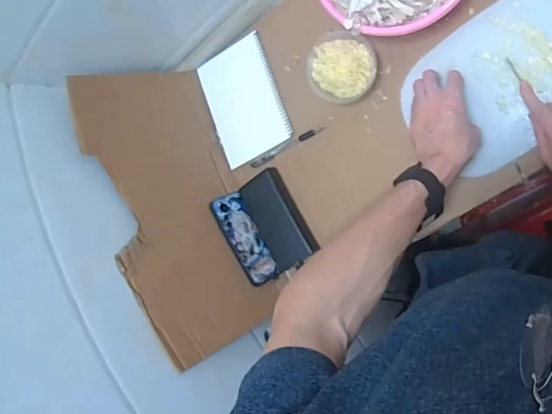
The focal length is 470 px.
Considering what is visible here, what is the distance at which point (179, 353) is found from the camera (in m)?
0.629

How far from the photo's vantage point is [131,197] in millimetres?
692

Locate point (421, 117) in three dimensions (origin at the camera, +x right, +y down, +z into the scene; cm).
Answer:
(18.8, -11.8, 57.6)

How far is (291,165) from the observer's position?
0.774 m

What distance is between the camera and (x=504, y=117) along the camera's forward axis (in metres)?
0.594

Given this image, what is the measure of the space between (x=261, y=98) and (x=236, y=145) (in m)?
0.092

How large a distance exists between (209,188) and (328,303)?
16.66 inches

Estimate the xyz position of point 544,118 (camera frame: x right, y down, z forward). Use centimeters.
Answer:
(33.3, -11.3, 50.4)

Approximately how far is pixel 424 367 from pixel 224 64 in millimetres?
675

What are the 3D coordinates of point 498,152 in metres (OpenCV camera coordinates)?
(0.315, -0.078, 0.605)

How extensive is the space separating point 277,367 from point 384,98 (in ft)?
1.566

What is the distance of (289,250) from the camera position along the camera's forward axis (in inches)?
30.35

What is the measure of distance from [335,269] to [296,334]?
8.7 centimetres

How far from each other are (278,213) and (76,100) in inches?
15.15

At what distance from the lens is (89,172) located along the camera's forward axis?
2.158 feet

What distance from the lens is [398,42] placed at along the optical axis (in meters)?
0.651

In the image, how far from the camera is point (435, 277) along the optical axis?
1.690 ft

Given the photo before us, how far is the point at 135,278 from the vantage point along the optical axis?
0.648 m
